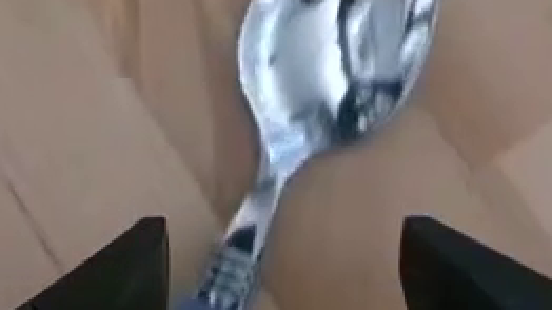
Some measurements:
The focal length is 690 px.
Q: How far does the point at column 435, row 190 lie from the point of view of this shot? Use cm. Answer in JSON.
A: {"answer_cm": 13.3}
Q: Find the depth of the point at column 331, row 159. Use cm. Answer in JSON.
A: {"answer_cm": 13.2}
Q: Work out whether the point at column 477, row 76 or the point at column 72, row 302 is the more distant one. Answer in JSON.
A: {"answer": "point at column 477, row 76"}
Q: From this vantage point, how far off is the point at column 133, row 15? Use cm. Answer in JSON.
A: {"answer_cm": 13.1}
